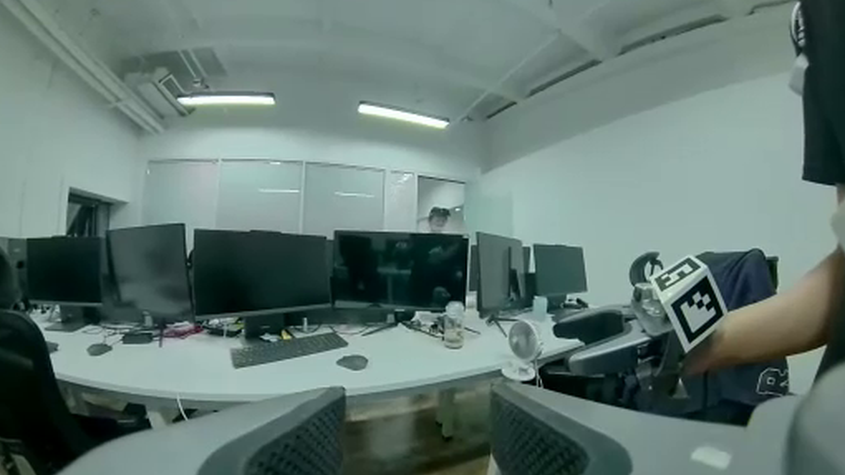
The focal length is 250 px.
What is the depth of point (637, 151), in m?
1.966
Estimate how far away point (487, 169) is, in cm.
413.0
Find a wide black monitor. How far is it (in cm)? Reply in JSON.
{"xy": [395, 270], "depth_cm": 112.6}
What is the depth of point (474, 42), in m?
2.398
